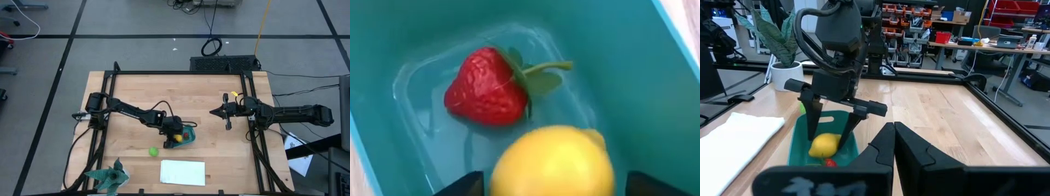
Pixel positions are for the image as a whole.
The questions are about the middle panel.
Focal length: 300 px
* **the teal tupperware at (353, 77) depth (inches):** 4.0
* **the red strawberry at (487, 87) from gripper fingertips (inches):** 1.8
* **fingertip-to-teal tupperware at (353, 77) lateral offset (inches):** left: 2.8
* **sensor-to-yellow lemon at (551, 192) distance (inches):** 3.6
